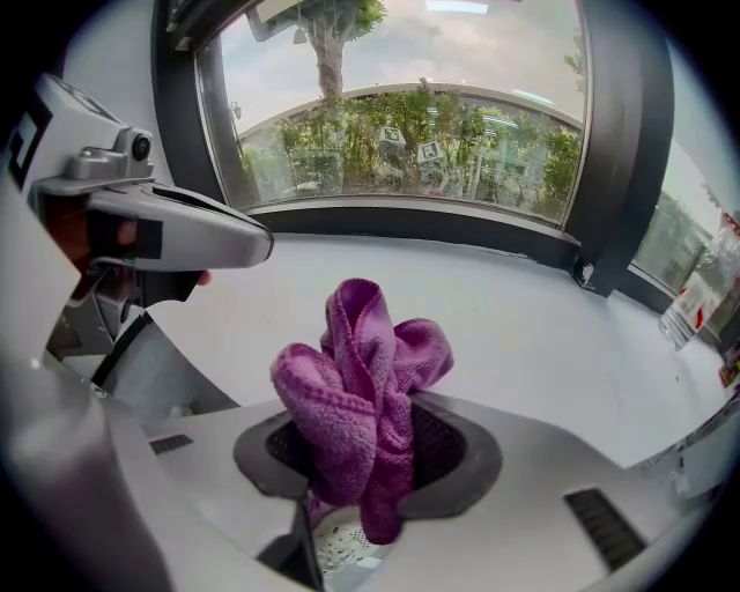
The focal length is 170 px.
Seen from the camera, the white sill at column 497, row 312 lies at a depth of 6.4 in.
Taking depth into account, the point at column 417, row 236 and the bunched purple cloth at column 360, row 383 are 10.1 in apart.
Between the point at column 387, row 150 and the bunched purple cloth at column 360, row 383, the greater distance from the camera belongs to the point at column 387, row 150.
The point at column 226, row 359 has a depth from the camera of 5.9 in.
